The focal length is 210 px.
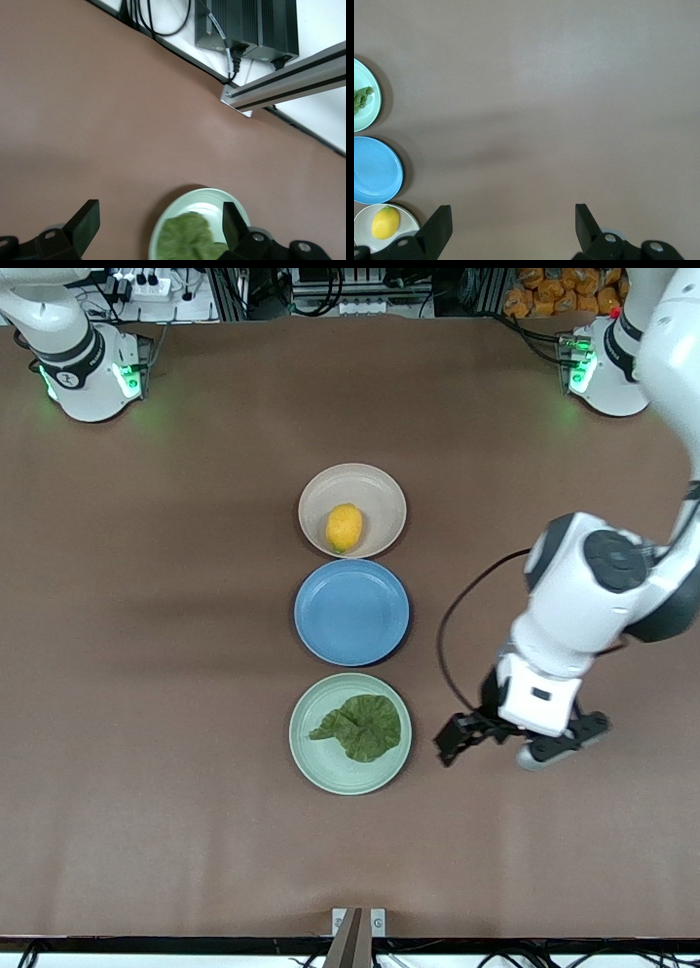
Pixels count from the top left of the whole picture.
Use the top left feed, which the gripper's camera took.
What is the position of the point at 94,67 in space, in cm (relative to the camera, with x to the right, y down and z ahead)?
(-13.3, -10.7, 34.4)

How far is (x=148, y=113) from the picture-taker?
1.217 feet

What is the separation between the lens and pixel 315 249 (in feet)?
0.306

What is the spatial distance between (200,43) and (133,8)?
14.2cm

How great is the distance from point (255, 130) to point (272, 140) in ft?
0.166

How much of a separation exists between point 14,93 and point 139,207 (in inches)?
10.06

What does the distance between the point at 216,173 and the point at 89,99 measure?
0.872 ft

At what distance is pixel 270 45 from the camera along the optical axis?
1.406 ft

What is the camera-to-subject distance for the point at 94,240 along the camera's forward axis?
32.0cm

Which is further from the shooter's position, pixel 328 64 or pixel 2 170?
pixel 2 170

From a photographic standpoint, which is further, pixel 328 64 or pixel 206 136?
pixel 206 136

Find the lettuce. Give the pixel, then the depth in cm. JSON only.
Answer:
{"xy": [186, 238], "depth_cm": 36.1}

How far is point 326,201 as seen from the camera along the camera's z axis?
20.29 inches

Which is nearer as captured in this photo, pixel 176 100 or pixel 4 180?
pixel 4 180

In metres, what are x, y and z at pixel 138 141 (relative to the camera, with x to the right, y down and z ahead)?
(-0.062, 0.016, 0.360)

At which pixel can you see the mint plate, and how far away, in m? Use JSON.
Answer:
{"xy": [210, 201], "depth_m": 0.387}

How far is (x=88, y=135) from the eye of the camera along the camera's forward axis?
1.088ft

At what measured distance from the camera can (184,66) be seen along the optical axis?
405 mm

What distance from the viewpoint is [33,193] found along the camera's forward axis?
297 millimetres
